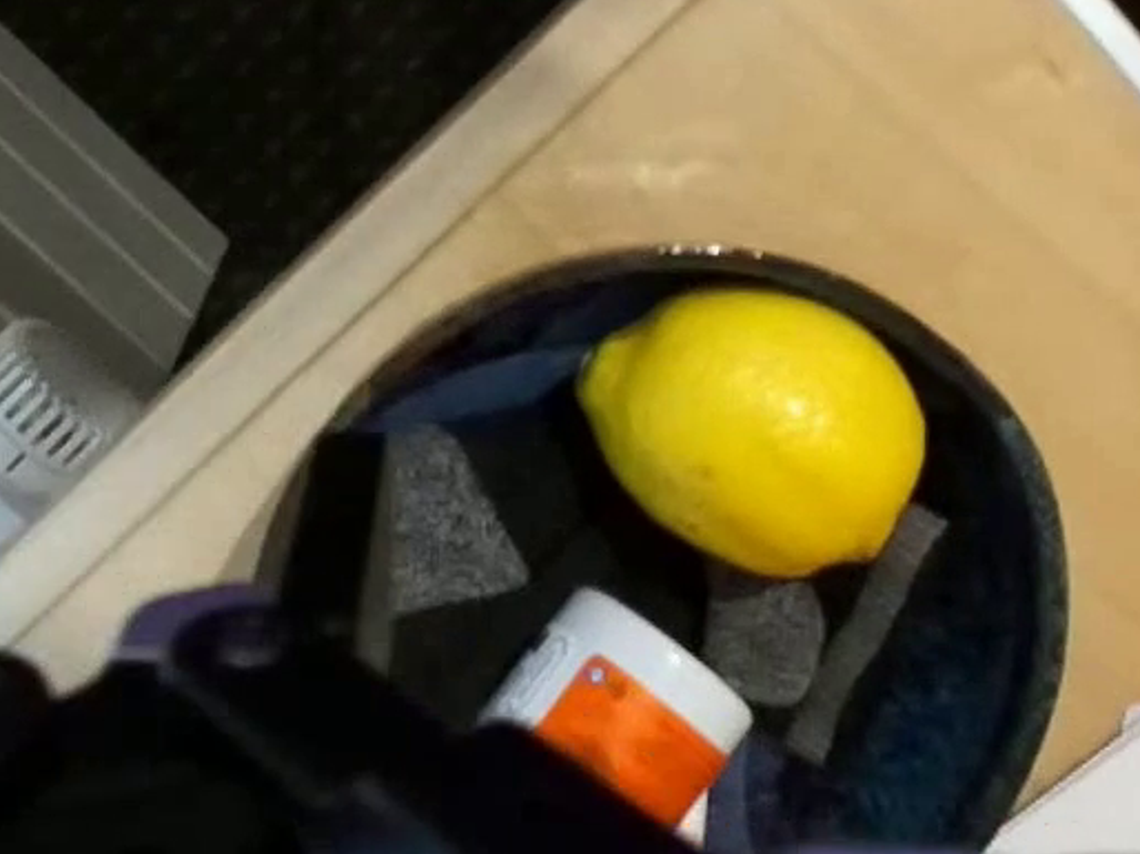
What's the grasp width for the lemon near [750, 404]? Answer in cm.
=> Looks like 7 cm.
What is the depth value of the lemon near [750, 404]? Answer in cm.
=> Its depth is about 34 cm.
